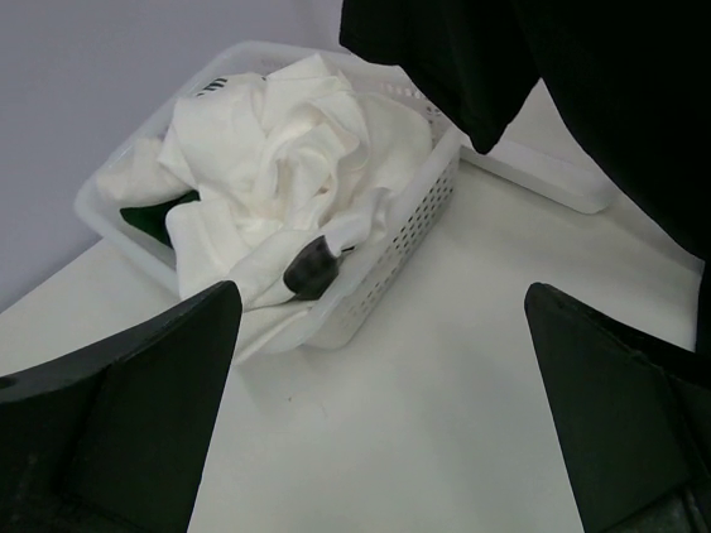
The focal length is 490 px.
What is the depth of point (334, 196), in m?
0.347
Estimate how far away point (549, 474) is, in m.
0.312
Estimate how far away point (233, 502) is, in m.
0.368
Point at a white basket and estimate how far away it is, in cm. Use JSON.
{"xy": [313, 327], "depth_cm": 31.1}
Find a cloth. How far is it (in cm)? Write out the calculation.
Location: (294, 159)
Opposite edges: (177, 270), (356, 92)
Span in the image = √((356 - 177)² + (270 - 92)²) = 252 px
Actual span ≈ 18.4 cm
Distance from the camera = focal length × actual span / span in the image = 490 × 18.4 / 252 = 35.8 cm
